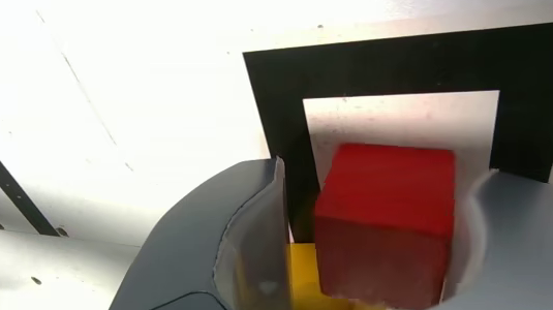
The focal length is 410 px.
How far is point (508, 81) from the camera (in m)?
0.12
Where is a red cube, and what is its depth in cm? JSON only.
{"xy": [383, 210], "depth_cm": 11.9}
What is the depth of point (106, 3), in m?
0.14
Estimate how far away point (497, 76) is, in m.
0.12
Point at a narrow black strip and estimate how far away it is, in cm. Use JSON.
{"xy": [37, 222], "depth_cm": 26.5}
